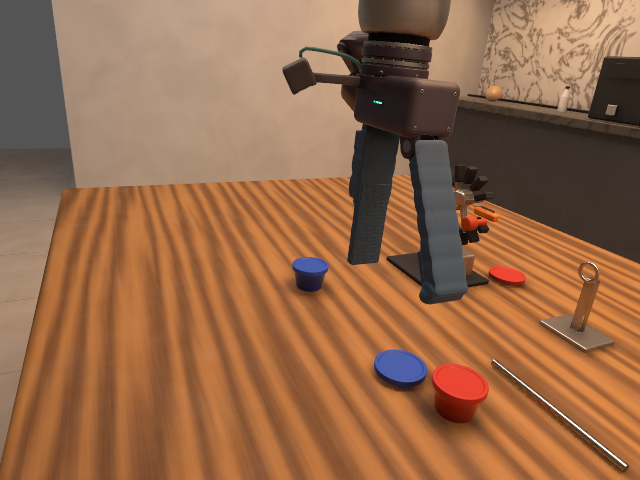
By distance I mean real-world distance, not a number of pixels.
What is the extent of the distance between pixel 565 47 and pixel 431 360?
3.726 m

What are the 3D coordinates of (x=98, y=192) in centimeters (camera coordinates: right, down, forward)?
(-69.8, -15.0, 144.0)

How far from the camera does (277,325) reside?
80.4 centimetres

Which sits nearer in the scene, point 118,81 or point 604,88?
point 604,88

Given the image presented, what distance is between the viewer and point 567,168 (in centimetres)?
313.1

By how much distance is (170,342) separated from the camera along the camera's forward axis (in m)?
0.736

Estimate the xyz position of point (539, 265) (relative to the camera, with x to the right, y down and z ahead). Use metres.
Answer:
(0.548, 0.064, 1.141)

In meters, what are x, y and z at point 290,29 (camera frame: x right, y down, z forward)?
(-0.239, -1.707, 3.708)

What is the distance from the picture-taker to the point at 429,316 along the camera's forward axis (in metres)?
0.870

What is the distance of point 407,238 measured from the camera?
4.110 feet

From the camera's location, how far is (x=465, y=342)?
2.611 ft

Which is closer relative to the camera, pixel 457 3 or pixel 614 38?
pixel 614 38

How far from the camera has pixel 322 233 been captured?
48.91 inches

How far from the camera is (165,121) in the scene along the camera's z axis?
357.3 cm

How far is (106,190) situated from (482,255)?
1157 millimetres

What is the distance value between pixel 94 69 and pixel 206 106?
819 mm

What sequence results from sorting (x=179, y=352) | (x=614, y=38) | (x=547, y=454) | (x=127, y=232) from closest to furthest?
1. (x=547, y=454)
2. (x=179, y=352)
3. (x=127, y=232)
4. (x=614, y=38)

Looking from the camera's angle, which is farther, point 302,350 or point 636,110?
point 636,110

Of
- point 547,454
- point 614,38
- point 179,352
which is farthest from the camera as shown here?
point 614,38

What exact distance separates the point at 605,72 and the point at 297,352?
119.65 inches

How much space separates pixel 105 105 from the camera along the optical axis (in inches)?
132.43

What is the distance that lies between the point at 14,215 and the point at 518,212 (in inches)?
147.38

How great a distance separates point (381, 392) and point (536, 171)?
3.175m
